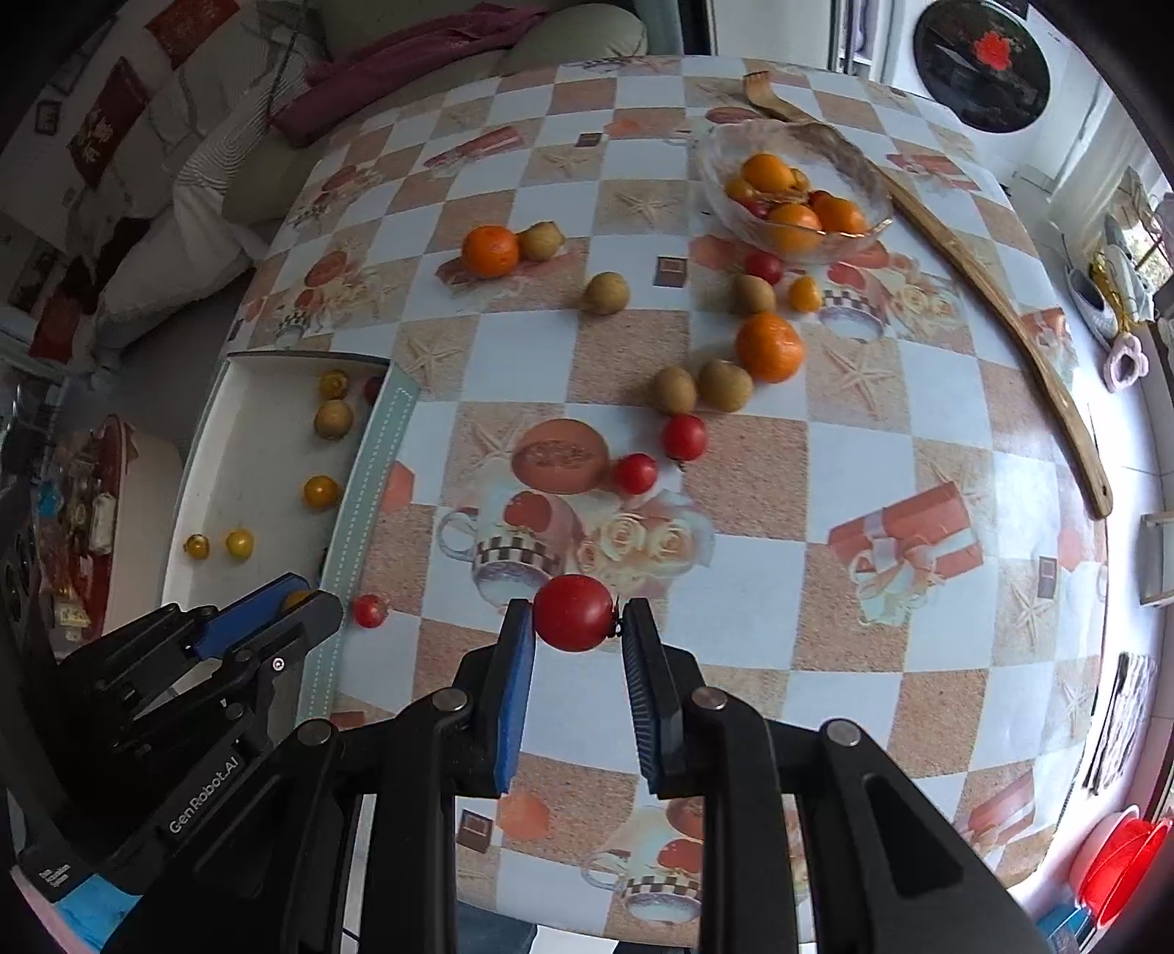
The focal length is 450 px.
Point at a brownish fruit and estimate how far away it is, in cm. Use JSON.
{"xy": [723, 385], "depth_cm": 20.3}
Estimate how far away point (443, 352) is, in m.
0.269
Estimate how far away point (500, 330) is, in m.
0.263
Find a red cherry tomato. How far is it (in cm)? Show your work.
Location: (572, 607)
Edge pixels: (573, 574), (573, 651)
Span in the image = 651 - 574 = 77 px
True span ~ 2.1 cm
Depth = focal length * true span / span in the image = 450 * 2.1 / 77 = 12.3 cm
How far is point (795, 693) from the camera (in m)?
0.187
